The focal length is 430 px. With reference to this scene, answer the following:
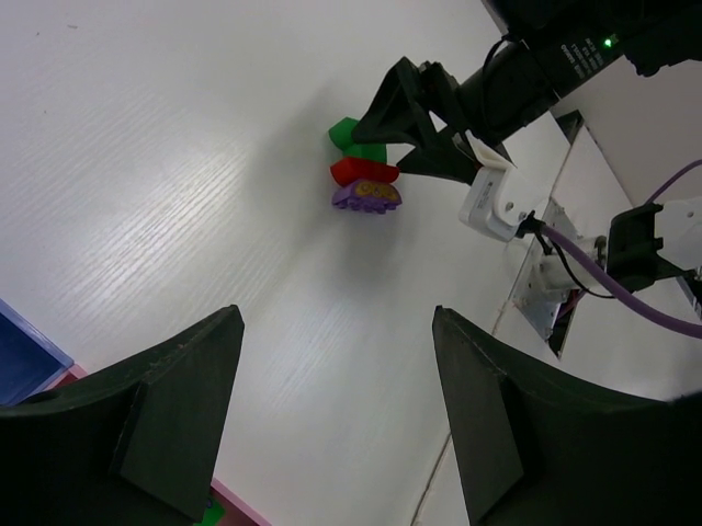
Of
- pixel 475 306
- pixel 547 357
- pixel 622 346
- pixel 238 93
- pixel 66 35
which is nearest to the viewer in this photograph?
pixel 66 35

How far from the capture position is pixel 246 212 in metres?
0.361

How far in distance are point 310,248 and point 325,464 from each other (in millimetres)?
189

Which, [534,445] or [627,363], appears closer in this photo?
[534,445]

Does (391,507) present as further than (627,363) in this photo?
No

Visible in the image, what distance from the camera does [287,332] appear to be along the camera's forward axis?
0.366 m

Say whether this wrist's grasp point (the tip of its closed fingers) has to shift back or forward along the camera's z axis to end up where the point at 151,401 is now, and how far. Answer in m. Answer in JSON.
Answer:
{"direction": "back", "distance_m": 0.065}

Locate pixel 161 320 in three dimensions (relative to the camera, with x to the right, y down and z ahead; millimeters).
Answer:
(-140, 41, 311)

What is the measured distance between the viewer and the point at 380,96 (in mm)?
371

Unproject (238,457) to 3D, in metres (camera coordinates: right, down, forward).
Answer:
(-0.089, 0.148, 0.327)

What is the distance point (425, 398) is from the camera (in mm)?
444

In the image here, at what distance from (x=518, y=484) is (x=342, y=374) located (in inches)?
12.79

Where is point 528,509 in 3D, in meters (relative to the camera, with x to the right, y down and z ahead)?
(0.030, 0.043, 0.075)

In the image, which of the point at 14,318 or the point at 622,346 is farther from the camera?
the point at 622,346

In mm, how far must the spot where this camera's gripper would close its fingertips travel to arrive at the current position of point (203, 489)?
64

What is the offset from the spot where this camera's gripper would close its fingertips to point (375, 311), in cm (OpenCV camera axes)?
(2.7, 2.9, 27.5)

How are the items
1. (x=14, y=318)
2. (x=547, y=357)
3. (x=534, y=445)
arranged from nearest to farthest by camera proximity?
(x=534, y=445)
(x=14, y=318)
(x=547, y=357)

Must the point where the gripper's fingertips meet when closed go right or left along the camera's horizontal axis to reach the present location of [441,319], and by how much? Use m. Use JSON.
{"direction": "right", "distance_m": 0.034}

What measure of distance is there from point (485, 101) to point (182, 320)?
0.278 m

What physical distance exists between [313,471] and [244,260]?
187mm

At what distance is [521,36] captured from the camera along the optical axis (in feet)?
0.948

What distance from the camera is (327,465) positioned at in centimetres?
36.9

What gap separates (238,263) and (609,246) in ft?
1.425

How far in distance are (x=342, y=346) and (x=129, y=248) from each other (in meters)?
0.196

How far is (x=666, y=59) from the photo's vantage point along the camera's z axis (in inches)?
10.07

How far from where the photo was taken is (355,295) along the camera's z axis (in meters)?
0.413

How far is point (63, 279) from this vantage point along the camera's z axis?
0.917 feet
